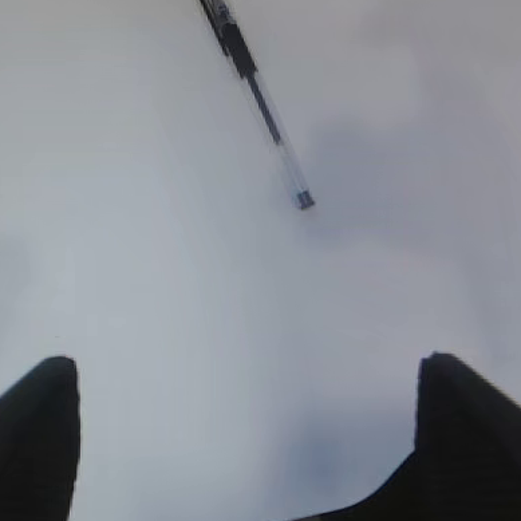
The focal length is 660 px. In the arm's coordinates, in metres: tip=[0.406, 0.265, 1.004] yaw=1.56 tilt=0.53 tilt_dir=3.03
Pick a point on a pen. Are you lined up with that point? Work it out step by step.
Pen: pixel (253, 86)
Where the gripper would land: (216, 357)
Gap right in the image ≈ 0.018 m
Gap up in the image ≈ 0.151 m
Image right, in the arm's axes = (cos(yaw), sin(yaw)) = (cos(1.56), sin(1.56)) = (0.011, 1.000)
Image up, in the arm's axes = (-sin(yaw), cos(yaw)) = (-1.000, 0.011)
Move = gap right * image right + gap up * image up = 0.018 * (0.011, 1.000) + 0.151 * (-1.000, 0.011) = (-0.151, 0.020) m
Goal = tip + move = (0.406, 0.265) + (-0.151, 0.020) = (0.255, 0.285) m
Distance to move = sqrt((-0.151)^2 + 0.020^2) = 0.152 m
Lined up (within 0.02 m)? 0.152 >= 0.02, so no
